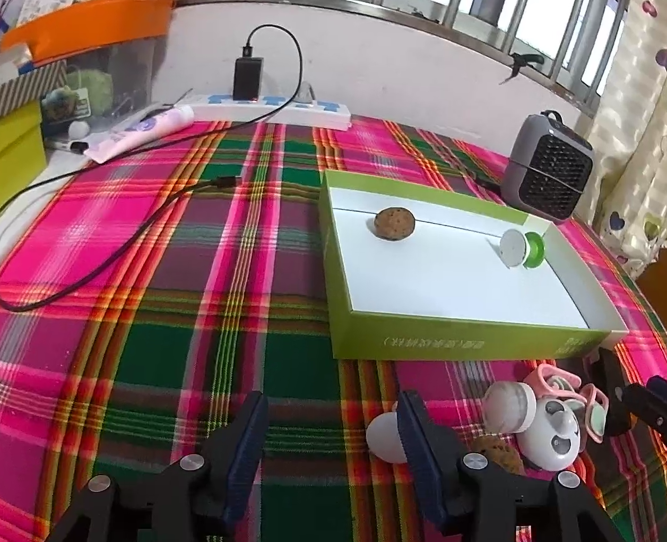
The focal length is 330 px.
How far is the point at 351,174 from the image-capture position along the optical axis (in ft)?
0.80

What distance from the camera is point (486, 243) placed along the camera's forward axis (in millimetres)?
275

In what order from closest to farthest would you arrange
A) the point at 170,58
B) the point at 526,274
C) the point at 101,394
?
the point at 101,394 < the point at 526,274 < the point at 170,58

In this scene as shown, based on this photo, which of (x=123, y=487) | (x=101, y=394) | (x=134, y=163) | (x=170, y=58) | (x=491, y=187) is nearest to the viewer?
(x=123, y=487)

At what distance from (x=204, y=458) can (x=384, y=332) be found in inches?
3.76

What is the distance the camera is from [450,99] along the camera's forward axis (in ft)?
1.85

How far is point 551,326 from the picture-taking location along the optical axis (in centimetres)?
15.5

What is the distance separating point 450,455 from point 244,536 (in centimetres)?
8.4

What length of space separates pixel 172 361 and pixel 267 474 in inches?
2.80

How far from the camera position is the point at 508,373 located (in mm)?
172

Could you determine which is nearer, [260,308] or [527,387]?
[527,387]

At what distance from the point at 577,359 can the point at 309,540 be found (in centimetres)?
22.2

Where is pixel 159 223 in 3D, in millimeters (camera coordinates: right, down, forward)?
(-127, -38, 216)

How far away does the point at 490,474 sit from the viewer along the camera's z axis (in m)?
0.06

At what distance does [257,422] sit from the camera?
0.09 metres

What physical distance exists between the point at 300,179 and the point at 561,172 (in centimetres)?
30.9

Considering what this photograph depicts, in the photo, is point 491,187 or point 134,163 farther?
point 491,187

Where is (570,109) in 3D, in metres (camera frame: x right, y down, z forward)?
(0.548, -0.406, 0.551)

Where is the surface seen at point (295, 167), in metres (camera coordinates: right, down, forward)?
(-0.037, -0.103, 0.311)

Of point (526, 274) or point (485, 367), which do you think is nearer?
point (485, 367)

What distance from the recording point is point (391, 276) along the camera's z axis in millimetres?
213

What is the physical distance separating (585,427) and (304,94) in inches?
19.62

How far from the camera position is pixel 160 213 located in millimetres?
220
